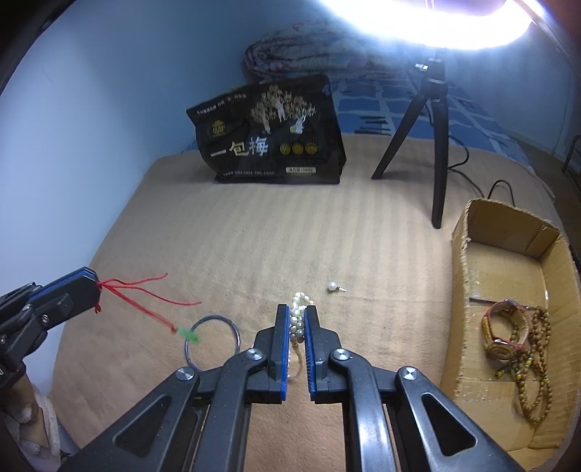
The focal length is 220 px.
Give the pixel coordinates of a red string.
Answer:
(131,301)

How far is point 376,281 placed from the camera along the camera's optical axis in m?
0.22

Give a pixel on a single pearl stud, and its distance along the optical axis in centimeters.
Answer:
(331, 286), 22.3 centimeters

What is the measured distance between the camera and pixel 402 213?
0.857 ft

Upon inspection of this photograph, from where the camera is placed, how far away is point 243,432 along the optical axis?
1.89 inches

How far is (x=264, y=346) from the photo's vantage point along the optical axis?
3.42 inches

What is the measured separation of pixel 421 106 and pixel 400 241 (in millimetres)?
169

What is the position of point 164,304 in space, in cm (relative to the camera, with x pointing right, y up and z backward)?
(-17.3, -7.0, -26.1)

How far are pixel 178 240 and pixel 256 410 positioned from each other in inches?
10.73

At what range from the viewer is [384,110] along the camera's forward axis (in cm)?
48.5

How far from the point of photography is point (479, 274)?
0.18 metres

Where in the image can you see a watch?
[503, 334]

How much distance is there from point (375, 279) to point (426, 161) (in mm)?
251

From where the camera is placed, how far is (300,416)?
159 mm

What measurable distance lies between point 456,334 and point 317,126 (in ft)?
0.94

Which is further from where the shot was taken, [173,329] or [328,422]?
[173,329]

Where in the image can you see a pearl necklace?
(298, 321)

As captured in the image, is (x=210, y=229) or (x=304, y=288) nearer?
(x=304, y=288)

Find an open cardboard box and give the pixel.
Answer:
(459, 254)

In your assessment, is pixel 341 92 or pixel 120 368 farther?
pixel 341 92

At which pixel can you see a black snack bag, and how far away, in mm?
[272,134], 296 mm

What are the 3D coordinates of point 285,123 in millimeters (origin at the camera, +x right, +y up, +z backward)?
(-9, 181, -276)

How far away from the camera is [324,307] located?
0.710ft
